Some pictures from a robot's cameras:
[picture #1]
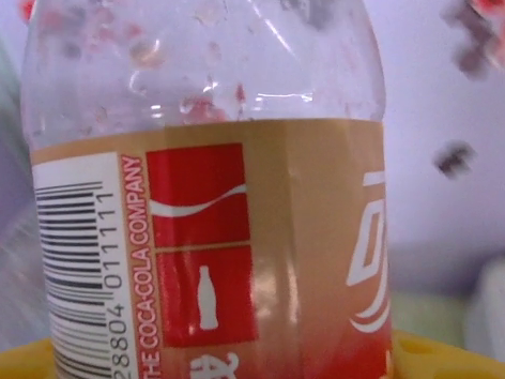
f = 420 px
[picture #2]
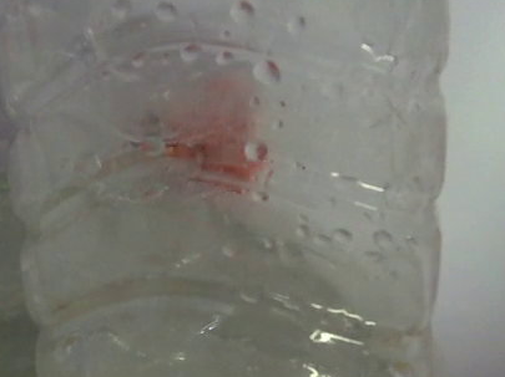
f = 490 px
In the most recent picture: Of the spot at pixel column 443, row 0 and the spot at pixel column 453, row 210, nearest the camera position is the spot at pixel column 443, row 0.
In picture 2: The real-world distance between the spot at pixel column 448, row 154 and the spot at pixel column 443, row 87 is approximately 4.1 cm.
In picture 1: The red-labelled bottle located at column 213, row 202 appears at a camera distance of 5.5 cm.
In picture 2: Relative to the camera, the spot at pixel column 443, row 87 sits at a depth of 25.2 cm.
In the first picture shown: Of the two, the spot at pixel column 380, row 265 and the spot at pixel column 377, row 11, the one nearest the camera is the spot at pixel column 380, row 265.
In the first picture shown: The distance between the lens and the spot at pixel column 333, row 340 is 6.1 cm.
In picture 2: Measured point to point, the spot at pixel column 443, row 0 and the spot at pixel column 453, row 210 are 12.5 cm apart.
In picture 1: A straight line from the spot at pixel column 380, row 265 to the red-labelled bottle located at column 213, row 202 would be 3.0 cm long.
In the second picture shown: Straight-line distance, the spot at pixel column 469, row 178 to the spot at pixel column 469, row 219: 3.1 cm.
